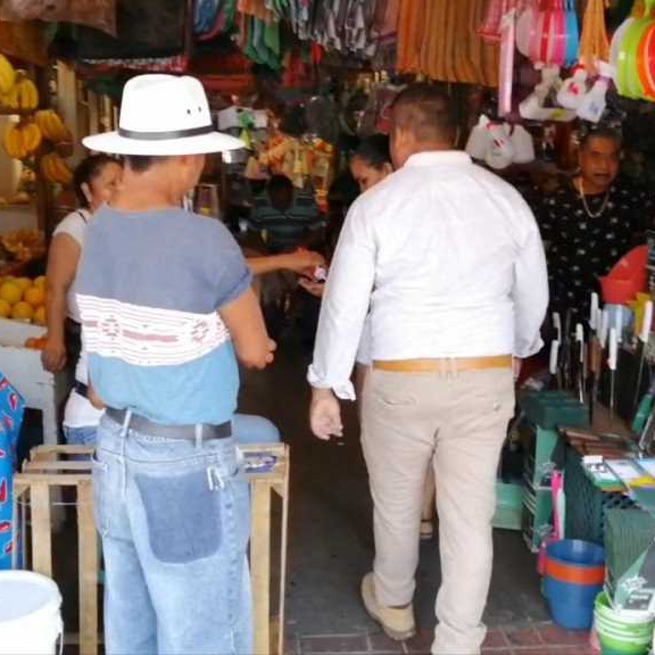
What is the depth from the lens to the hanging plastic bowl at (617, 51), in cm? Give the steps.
Edge pixels: (633, 16), (619, 93)
Actual span across the line of sight: about 26.7 cm
Span in the image = sqrt((633 - 619)^2 + (93 - 16)^2) = 78 px
Focal length: about 970 px
Depth = focal length * actual span / span in the image = 970 * 26.7 / 78 = 332.0 cm
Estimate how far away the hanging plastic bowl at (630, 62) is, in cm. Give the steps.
Edge pixels: (635, 17), (629, 97)
Actual span across the line of sight: about 26.9 cm
Span in the image = sqrt((635 - 629)^2 + (97 - 17)^2) = 80 px
Depth = focal length * actual span / span in the image = 970 * 26.9 / 80 = 326.2 cm
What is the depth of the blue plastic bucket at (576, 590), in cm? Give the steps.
Edge pixels: (572, 539), (572, 629)
Actual span across the line of sight: about 31.3 cm
Span in the image = 629 - 539 = 90 px
Depth = focal length * actual span / span in the image = 970 * 31.3 / 90 = 337.3 cm
